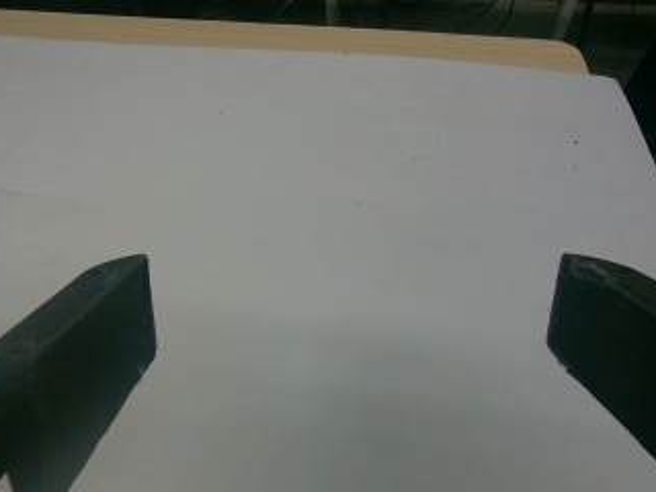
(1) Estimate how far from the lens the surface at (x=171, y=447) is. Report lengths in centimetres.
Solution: 16.7
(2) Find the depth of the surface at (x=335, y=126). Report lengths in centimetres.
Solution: 29.3
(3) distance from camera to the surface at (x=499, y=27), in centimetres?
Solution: 161.4
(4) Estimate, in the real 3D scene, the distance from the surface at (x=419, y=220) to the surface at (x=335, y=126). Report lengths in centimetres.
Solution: 9.5
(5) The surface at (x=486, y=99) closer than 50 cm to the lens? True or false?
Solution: True
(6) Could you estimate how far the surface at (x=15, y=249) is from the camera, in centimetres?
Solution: 23.2
